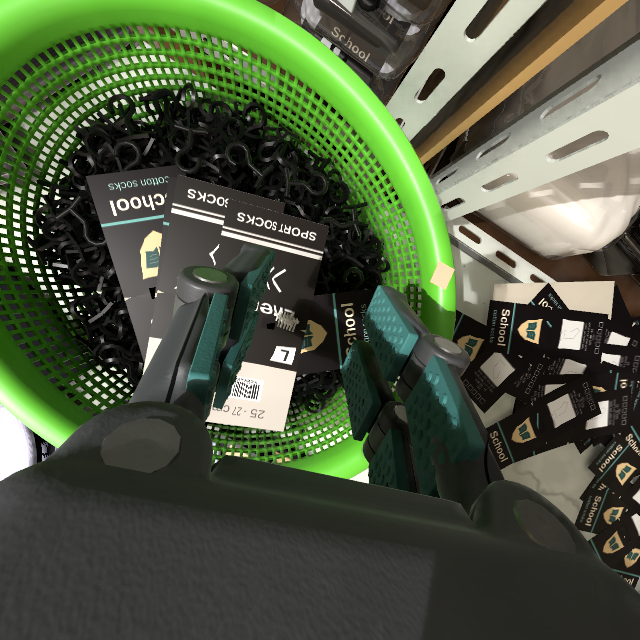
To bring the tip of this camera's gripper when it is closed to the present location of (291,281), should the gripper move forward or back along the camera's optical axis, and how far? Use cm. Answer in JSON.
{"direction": "forward", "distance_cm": 6.7}

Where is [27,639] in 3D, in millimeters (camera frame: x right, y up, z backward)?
(-19, -21, -20)

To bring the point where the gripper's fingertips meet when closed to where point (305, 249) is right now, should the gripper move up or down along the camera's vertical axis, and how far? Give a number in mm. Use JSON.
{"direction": "up", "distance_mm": 51}

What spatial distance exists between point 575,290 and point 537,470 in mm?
199

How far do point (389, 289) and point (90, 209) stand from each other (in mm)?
185

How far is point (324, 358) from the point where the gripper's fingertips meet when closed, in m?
0.080

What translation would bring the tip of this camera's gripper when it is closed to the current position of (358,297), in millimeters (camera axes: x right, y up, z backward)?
(30, 21, -76)

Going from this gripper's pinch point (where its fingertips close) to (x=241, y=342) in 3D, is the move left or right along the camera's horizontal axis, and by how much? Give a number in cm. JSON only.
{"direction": "left", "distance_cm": 2.6}

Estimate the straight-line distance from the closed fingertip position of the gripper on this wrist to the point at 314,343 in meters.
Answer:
0.076

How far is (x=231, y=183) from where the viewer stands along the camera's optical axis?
188 millimetres

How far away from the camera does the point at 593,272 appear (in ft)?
1.065

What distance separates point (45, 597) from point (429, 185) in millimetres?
195

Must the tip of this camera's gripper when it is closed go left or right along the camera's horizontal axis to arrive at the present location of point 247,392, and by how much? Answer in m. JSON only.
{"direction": "left", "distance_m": 0.043}

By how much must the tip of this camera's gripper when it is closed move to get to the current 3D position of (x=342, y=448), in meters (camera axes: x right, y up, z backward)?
(0.018, -0.072, -0.056)

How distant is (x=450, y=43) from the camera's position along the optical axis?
0.147 meters

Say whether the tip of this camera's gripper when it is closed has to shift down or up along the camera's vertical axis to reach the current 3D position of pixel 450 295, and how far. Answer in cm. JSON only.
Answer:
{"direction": "up", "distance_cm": 2.0}

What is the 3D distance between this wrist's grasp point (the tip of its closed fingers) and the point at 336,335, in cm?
7.9

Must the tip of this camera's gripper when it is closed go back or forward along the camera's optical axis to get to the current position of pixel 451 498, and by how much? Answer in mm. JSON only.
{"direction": "back", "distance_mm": 73}

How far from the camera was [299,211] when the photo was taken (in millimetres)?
205

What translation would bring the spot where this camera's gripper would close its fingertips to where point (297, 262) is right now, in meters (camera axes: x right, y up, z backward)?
(-0.011, 0.043, -0.067)
